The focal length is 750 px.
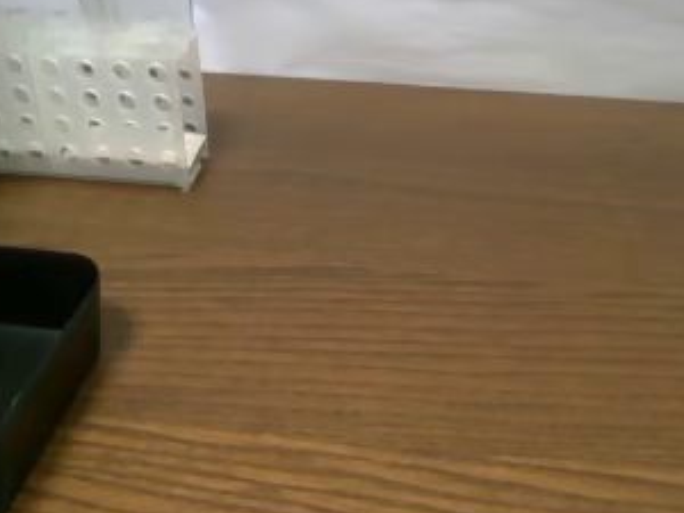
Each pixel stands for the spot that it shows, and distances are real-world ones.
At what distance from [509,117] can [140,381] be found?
1.181 feet

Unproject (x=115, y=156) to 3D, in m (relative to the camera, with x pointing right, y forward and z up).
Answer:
(-0.143, 0.473, 0.064)

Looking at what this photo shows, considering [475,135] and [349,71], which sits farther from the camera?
[349,71]

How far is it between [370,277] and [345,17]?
0.280 m

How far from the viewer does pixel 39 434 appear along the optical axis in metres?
0.304

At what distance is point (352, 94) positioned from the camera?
606mm

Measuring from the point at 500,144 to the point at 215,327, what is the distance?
268 mm

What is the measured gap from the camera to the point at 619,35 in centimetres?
57.6

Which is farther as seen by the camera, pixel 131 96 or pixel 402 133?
pixel 402 133

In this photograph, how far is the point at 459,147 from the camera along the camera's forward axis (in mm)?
534

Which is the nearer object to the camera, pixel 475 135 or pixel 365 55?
pixel 475 135

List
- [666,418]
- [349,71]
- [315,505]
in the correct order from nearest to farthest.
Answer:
[315,505] < [666,418] < [349,71]

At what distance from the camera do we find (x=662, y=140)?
549 millimetres

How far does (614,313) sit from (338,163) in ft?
0.702

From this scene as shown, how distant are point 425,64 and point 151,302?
1.091 ft

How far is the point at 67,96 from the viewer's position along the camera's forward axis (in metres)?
0.452

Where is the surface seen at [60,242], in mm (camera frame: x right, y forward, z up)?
(-161, 432, 8)

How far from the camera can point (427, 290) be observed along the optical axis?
0.399m

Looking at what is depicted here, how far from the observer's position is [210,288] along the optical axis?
1.313ft

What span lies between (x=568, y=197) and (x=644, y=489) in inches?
8.90

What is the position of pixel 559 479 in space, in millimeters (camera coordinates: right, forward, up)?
(88, 302, -90)

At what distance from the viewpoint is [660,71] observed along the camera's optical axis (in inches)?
23.22

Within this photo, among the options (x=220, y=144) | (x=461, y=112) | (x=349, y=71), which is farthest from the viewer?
(x=349, y=71)
